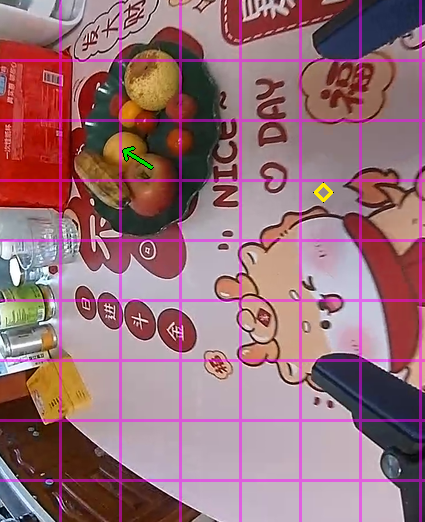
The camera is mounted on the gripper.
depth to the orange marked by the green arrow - 39.0 cm
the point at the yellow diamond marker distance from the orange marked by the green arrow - 22.9 cm
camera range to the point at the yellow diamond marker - 30.2 cm
